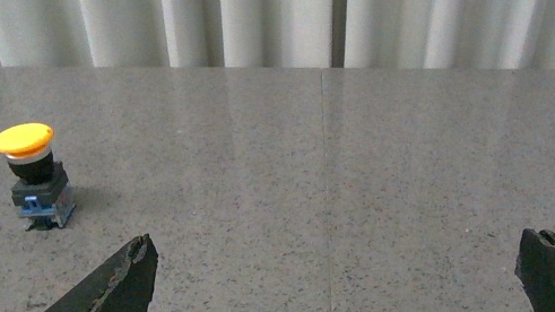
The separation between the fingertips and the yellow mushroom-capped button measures 29.0 centimeters.
